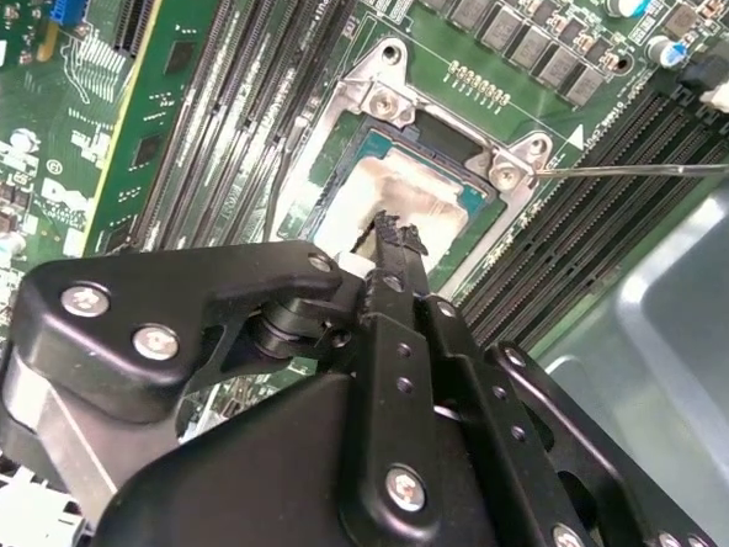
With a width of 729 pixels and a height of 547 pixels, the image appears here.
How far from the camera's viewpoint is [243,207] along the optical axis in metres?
0.172

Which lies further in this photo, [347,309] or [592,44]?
[592,44]

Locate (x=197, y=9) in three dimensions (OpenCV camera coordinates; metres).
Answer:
(-0.043, -0.069, 0.126)

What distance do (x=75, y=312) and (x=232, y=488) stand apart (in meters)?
0.032

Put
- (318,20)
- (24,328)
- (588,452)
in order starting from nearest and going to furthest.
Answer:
(24,328)
(588,452)
(318,20)

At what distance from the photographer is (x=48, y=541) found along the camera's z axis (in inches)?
8.73

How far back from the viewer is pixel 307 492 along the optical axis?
6.2 cm

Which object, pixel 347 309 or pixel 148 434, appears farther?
pixel 347 309

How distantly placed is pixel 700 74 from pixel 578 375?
11.0 cm

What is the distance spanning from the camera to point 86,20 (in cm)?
14.1

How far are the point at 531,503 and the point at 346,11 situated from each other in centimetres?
13.1

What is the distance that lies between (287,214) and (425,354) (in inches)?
3.70

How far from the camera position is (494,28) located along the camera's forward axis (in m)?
0.138

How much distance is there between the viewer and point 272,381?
0.220 m

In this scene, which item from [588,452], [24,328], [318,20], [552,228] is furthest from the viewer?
[552,228]

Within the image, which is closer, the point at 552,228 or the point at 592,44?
the point at 592,44

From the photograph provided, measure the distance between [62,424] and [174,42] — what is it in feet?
0.328

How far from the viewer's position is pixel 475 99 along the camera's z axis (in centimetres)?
15.2

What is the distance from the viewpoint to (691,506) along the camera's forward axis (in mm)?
133

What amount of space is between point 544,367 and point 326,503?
0.167 meters

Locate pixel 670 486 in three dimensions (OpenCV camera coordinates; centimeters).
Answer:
(8.8, 6.1, 14.0)

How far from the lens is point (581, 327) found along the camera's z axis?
0.198m

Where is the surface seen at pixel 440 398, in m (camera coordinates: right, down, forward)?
(0.016, 0.026, 0.103)
